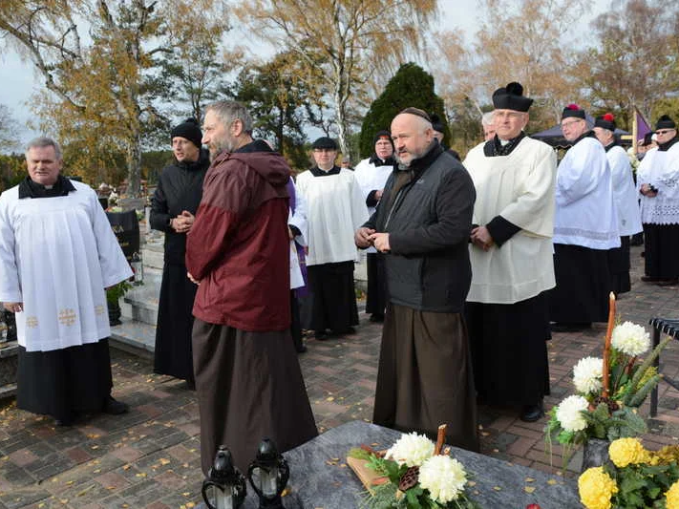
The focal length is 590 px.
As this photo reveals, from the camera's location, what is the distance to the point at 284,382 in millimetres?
3189

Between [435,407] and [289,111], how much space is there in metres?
33.7

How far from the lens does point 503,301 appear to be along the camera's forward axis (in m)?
3.95

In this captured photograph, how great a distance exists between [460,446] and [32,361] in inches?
121

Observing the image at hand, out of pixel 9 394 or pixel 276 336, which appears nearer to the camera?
pixel 276 336

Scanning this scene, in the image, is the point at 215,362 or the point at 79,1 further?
the point at 79,1

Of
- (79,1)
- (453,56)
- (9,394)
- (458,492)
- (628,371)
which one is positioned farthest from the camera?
(453,56)

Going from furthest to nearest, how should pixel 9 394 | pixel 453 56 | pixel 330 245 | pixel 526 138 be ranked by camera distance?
1. pixel 453 56
2. pixel 330 245
3. pixel 9 394
4. pixel 526 138

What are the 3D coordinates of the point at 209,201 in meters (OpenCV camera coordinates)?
(-0.67, -0.27, 2.99)

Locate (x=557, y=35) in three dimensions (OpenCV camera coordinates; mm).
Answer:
(11828, -11888, 32001)

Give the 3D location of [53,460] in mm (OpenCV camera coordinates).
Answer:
(-1868, 1345, 3788)

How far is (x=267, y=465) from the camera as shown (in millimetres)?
2236

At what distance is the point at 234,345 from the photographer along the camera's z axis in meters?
3.15

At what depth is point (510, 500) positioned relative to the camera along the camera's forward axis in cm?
227

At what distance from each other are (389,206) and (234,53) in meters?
27.8

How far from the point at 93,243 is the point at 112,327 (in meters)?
2.37

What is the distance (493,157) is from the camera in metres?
4.08

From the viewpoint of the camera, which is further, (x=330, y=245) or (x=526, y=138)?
(x=330, y=245)

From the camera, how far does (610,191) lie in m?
6.01

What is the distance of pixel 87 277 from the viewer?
431 cm

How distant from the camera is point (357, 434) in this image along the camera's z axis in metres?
2.86

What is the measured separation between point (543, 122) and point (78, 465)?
126ft

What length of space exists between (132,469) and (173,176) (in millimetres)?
2282
